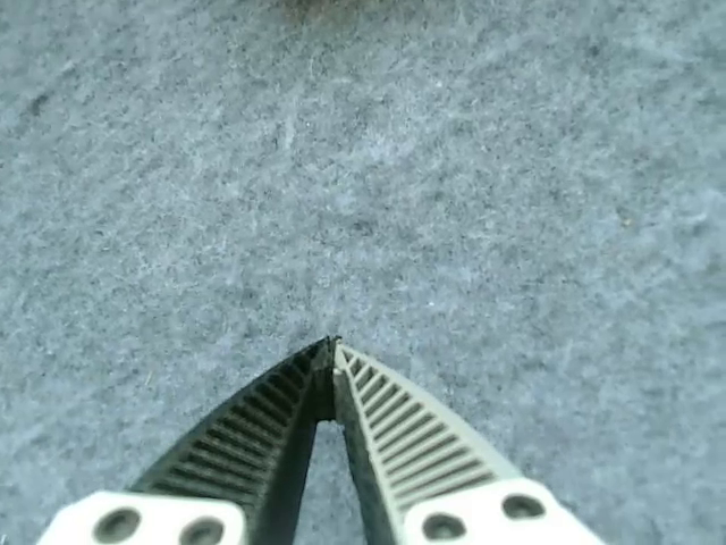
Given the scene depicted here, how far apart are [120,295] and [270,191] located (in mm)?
56

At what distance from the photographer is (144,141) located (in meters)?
0.160

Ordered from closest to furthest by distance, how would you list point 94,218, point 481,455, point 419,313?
1. point 481,455
2. point 419,313
3. point 94,218

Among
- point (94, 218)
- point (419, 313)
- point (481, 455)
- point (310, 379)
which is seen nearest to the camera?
point (481, 455)

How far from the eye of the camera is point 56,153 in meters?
0.166

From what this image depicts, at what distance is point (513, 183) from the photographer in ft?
0.448

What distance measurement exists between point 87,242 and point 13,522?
0.088 metres

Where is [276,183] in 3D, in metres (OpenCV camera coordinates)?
(-0.025, -0.026, 0.149)

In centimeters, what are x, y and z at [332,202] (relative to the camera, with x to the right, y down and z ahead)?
(-0.8, -2.0, 14.5)

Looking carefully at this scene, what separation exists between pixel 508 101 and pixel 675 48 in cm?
4.3

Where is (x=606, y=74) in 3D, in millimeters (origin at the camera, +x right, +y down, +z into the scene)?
(64, -52, 135)

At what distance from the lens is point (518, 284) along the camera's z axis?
5.24 inches

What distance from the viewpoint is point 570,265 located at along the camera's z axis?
0.131 m

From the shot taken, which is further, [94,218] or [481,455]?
[94,218]

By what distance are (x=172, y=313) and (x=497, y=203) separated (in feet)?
0.321

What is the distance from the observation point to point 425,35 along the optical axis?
0.478ft

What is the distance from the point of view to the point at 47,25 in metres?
0.172

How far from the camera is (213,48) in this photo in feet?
0.520

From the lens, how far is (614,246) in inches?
5.11

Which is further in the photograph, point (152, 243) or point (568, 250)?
point (152, 243)

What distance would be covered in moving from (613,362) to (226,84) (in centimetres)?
13.3

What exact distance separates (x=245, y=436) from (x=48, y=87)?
14.4 cm

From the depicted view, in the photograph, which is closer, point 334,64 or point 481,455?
point 481,455
